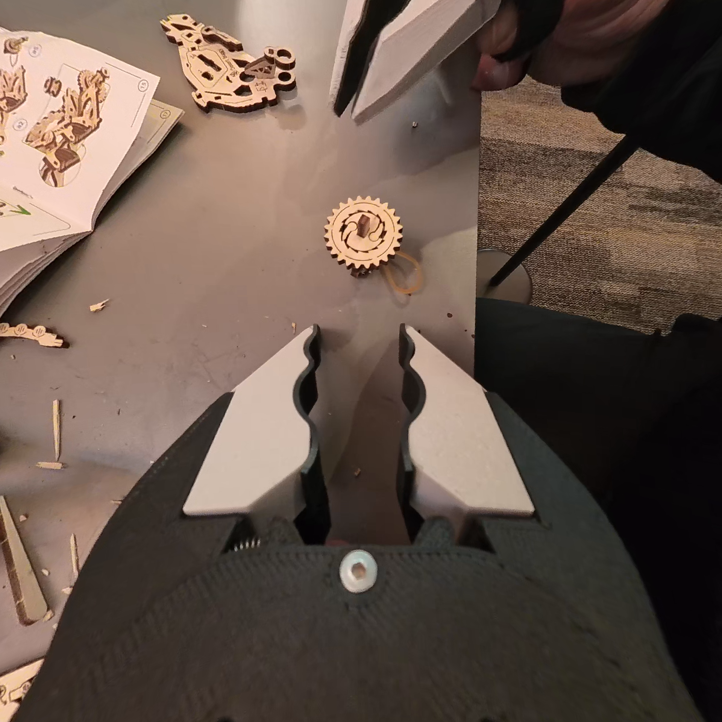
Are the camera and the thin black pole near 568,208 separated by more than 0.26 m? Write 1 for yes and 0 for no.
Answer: 1
